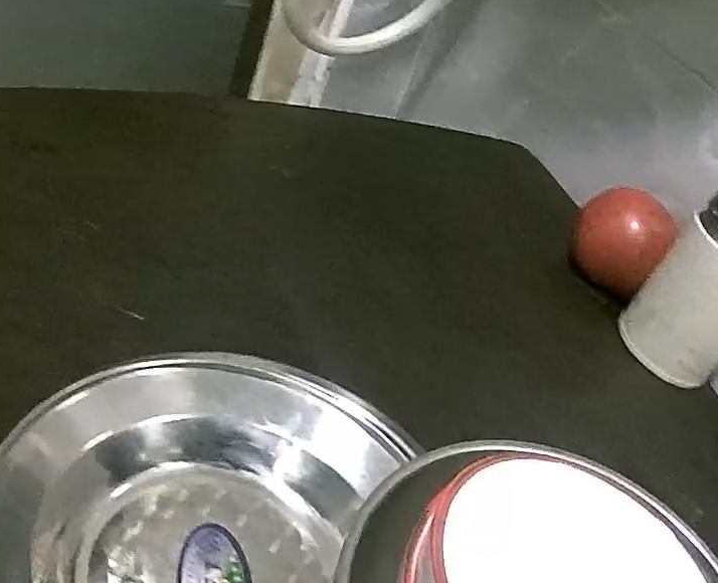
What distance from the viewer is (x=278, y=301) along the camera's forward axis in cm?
36.0

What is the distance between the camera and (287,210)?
1.390 feet

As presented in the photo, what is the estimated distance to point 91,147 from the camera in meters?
0.419

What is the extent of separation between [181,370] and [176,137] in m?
0.231

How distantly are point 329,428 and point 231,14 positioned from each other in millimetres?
948

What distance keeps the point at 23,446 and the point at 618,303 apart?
1.231ft

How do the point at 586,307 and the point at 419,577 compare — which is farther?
the point at 586,307

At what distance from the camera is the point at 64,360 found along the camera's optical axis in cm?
28.9

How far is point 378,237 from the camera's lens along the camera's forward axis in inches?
17.03

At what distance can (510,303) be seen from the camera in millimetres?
425

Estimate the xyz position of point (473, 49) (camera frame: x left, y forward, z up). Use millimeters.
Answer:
(-109, 701, 240)

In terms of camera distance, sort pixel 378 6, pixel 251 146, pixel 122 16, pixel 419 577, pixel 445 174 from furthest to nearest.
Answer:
pixel 122 16 → pixel 378 6 → pixel 445 174 → pixel 251 146 → pixel 419 577

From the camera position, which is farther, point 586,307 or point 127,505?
point 586,307

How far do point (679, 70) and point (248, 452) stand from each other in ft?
1.310

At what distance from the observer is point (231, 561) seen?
0.234 meters

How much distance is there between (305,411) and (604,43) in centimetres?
41.7

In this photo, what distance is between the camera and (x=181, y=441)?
0.842 feet

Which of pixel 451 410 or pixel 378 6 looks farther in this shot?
pixel 378 6

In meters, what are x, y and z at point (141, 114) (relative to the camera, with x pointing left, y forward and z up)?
(0.139, 0.465, 0.120)

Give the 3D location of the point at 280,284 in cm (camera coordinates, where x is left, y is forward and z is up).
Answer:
(3.9, 37.0, 0.4)

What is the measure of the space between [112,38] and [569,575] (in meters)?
1.073

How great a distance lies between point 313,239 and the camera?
1.344ft

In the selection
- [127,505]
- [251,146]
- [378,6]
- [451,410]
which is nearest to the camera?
[127,505]
